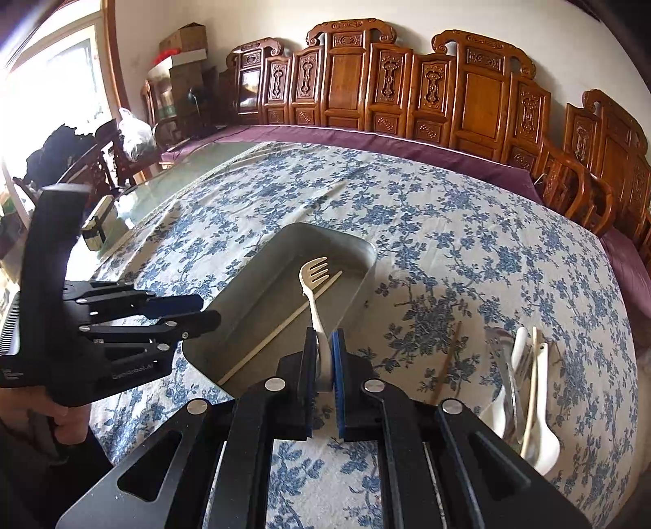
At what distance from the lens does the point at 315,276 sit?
0.189m

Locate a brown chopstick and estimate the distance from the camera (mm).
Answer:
(450, 354), 231 mm

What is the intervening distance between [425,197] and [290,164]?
0.332m

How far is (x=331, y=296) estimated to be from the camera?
291mm

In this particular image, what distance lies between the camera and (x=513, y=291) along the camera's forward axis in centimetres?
27.7

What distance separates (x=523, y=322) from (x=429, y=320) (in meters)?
0.138

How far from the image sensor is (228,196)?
487mm

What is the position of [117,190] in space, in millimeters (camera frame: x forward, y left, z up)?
(927, 1082, 443)

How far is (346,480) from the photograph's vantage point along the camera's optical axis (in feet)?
0.518

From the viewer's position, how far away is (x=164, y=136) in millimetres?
1251

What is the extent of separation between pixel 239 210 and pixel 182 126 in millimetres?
1506

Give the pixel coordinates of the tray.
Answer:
(358, 284)

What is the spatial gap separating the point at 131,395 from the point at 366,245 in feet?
1.094

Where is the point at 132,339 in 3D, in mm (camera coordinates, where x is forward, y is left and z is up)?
(111, 111, -38)

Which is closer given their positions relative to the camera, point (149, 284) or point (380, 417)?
point (380, 417)

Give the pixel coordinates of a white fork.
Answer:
[313,284]

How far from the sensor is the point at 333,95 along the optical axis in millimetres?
1105

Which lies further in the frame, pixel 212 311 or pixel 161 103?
pixel 161 103

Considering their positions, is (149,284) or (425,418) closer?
(425,418)

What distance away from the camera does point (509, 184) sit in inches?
28.57
